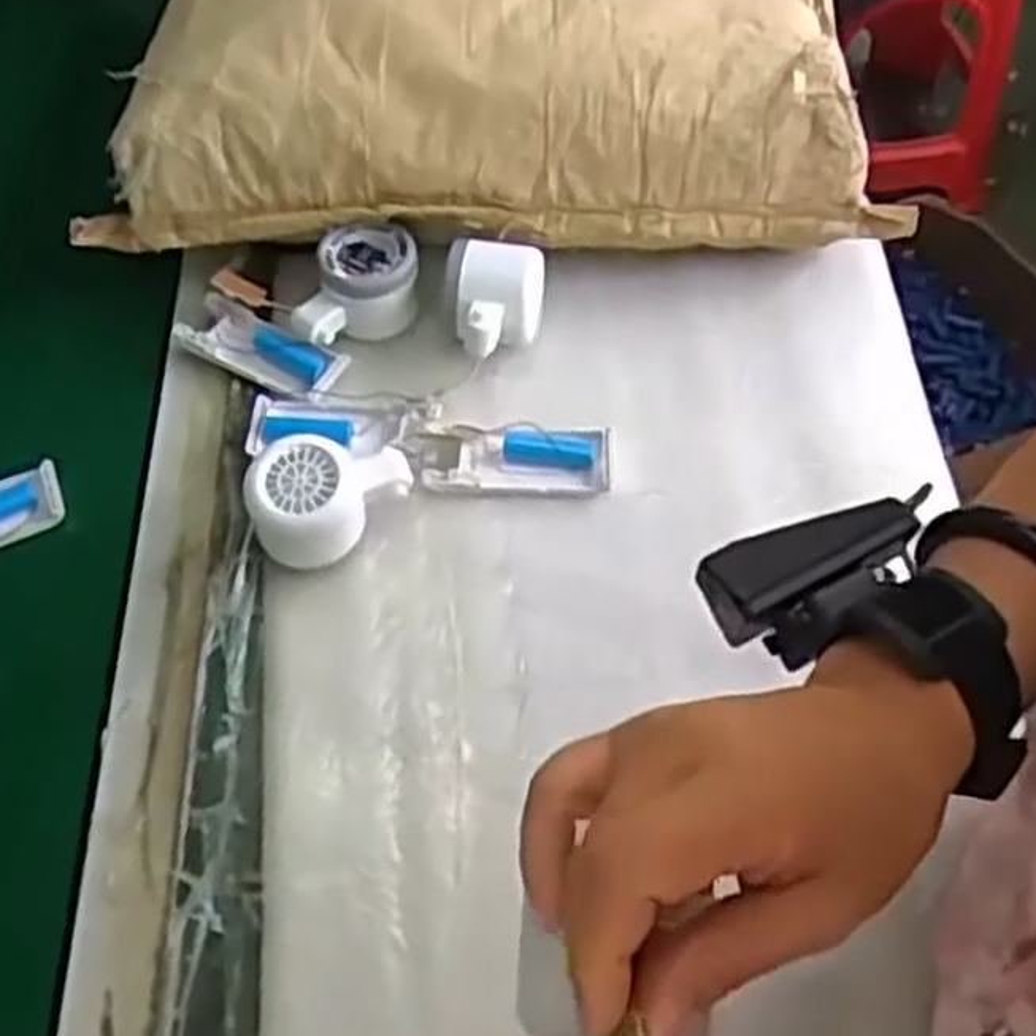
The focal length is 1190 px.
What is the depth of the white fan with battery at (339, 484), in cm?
64.6
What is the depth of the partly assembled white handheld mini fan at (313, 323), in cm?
71.5
